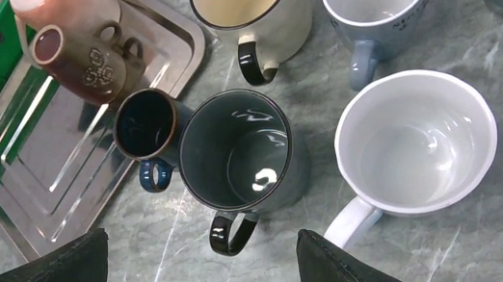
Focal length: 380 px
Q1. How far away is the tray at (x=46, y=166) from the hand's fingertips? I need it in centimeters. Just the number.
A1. 39.3

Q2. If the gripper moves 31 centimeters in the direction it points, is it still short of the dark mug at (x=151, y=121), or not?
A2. no

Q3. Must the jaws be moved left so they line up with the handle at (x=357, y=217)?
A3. no

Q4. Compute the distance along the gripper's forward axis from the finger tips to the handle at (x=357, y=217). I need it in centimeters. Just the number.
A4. 6.2

